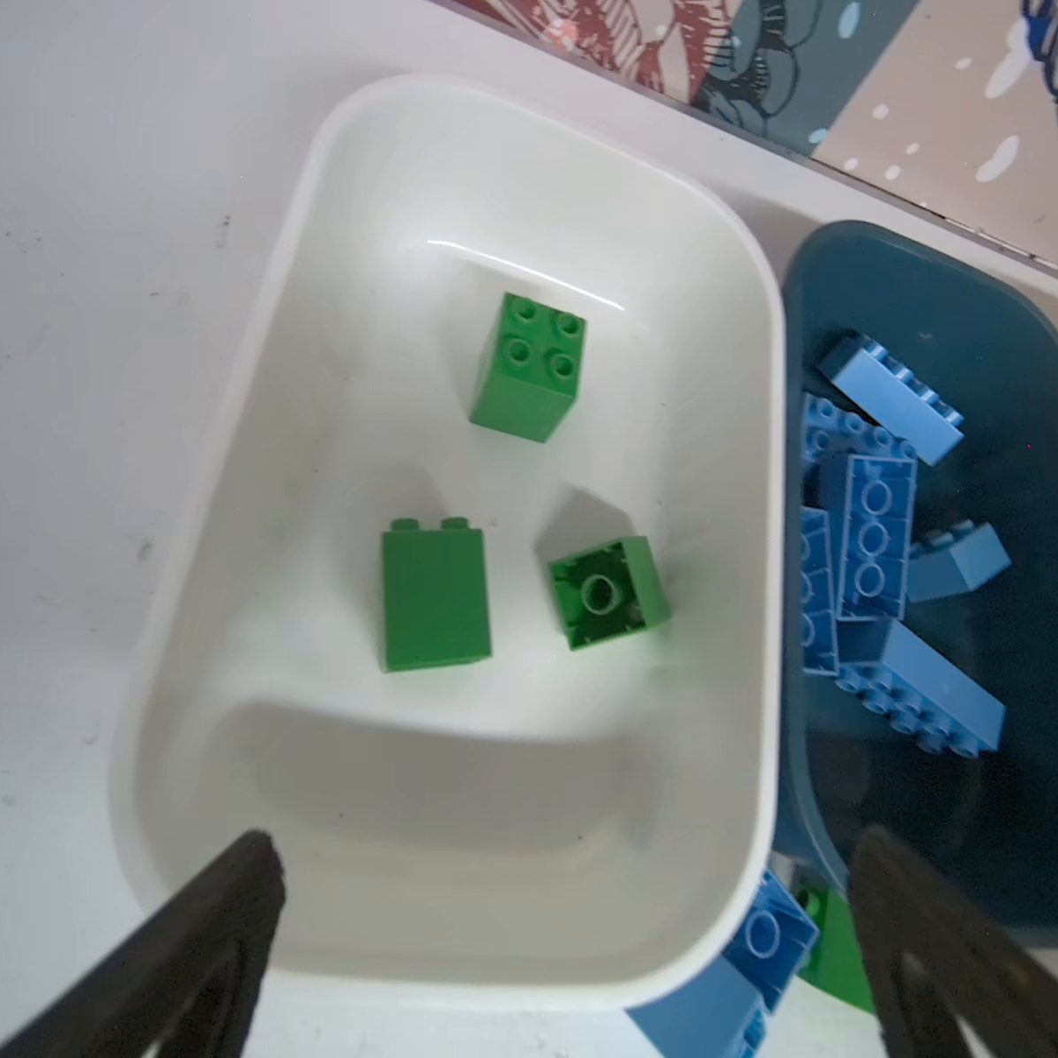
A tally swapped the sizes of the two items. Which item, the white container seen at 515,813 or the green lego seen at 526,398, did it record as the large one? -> The green lego
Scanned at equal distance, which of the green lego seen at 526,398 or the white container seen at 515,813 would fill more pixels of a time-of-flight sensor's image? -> The white container
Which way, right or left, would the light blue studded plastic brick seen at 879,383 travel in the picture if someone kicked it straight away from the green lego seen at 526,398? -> Right
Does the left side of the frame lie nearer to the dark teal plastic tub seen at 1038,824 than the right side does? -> No
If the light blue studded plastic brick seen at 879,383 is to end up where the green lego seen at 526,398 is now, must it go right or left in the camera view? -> Left
